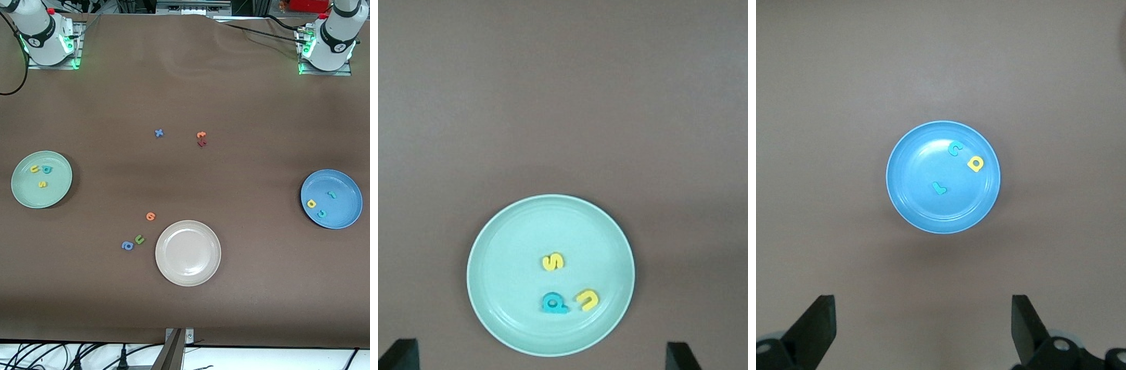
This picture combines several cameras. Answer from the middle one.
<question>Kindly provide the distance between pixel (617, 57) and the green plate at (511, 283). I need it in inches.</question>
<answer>11.8 inches.</answer>
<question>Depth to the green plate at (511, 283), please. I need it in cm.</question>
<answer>51.4 centimetres.</answer>
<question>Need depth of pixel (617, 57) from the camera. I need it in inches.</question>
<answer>19.6 inches.</answer>
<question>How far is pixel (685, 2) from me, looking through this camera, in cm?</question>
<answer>49.3 centimetres.</answer>
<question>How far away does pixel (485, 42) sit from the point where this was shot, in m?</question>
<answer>0.491 metres.</answer>
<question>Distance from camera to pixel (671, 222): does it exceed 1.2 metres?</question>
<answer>No.</answer>
